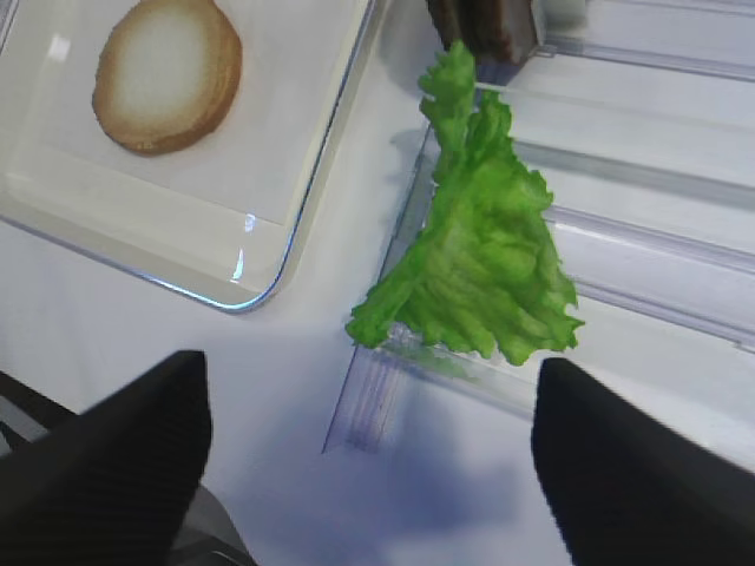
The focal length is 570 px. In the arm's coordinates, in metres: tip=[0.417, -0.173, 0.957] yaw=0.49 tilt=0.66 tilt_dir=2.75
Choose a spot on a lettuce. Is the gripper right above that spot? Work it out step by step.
Lettuce: pixel (480, 285)
Going straight down, the gripper lands at: (508, 361)
Error right in the picture: about -0.003 m
Error up in the picture: about 0.028 m
Picture right, in the arm's axes = (cos(yaw), sin(yaw)) = (cos(0.49), sin(0.49)) = (0.882, 0.471)
Picture up, in the arm's axes = (-sin(yaw), cos(yaw)) = (-0.471, 0.882)
Move = error right * picture right + error up * picture up = -0.003 * (0.882, 0.471) + 0.028 * (-0.471, 0.882) = (-0.016, 0.023) m
Goal = tip + move = (0.417, -0.173) + (-0.016, 0.023) = (0.401, -0.150) m
Length of the move = sqrt((-0.016)^2 + 0.023^2) = 0.028 m
Lined up (within 0.02 m)? 0.028 >= 0.02, so no
